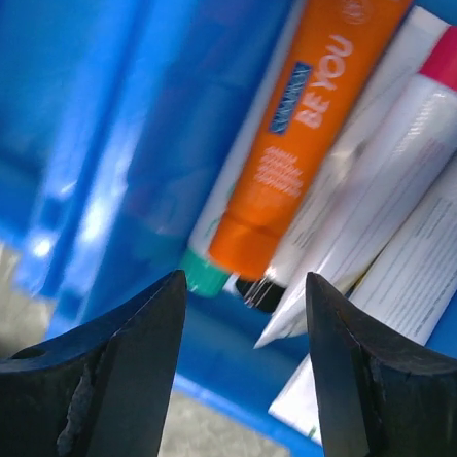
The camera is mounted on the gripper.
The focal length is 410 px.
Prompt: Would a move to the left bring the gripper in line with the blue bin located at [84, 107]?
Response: Yes

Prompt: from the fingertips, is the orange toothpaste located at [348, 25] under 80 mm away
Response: No

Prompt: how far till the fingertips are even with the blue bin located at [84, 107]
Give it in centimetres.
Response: About 1.9 cm along the axis.

